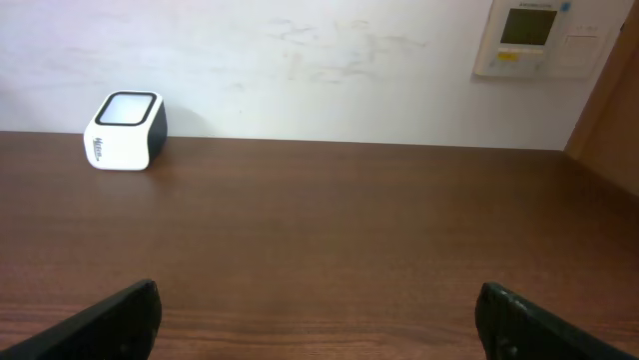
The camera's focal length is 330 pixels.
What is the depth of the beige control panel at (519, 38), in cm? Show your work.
Physical size ≈ 13.9 cm
Edges: (483, 38), (560, 38)
Size in the image = 560 - 483 = 77 px
Distance = focal length * physical size / size in the image = 330 * 13.9 / 77 = 59.6 cm
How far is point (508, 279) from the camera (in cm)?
34.1
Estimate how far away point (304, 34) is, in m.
0.541
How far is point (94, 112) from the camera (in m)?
0.588
